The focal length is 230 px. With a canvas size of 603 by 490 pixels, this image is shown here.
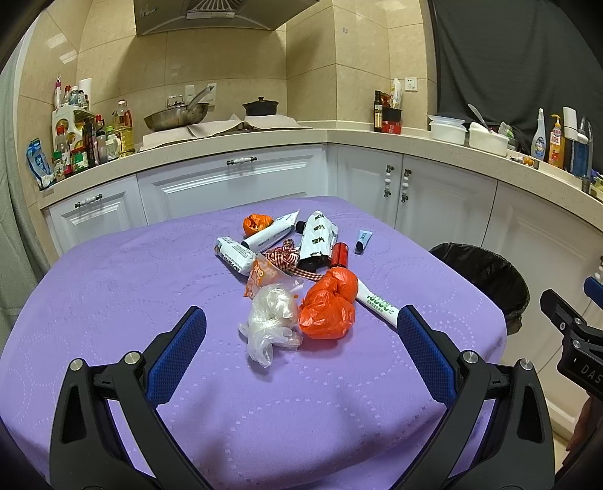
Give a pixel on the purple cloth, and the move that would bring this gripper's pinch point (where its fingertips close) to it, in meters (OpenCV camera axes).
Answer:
(113, 287), offset (-0.299, 0.033, 0.140)

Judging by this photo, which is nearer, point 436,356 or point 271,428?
point 436,356

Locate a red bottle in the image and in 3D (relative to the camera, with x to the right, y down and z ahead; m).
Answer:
(341,255), at (0.051, 0.016, 0.309)

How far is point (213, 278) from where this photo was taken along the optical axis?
302mm

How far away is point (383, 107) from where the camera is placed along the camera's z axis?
103.4cm

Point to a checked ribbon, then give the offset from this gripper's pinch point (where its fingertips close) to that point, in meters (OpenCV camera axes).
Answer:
(285, 258), offset (-0.022, -0.017, 0.153)

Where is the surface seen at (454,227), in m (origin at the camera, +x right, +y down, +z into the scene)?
(0.472, -0.050, 0.619)

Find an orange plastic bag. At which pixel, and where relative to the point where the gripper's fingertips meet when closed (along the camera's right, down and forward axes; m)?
[330, 305], offset (0.024, 0.021, 0.073)

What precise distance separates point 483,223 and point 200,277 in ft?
2.340

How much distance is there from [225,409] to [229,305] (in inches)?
5.10

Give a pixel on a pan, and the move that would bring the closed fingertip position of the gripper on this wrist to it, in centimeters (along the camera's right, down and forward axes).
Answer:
[177,115], offset (-51.8, -56.4, 61.9)

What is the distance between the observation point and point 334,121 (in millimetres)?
1049

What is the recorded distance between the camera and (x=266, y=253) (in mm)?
297

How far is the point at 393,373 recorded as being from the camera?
172 mm

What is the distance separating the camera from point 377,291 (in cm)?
27.4

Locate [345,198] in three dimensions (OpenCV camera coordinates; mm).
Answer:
(189, -202, 1017)

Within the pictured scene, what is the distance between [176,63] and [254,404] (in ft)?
4.977

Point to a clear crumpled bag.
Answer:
(271, 320)

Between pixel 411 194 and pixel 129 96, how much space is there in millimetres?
1477

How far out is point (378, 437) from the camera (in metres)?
0.121

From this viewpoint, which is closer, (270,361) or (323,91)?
(270,361)

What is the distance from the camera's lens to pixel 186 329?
8.9cm

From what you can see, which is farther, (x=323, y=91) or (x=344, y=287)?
(x=323, y=91)
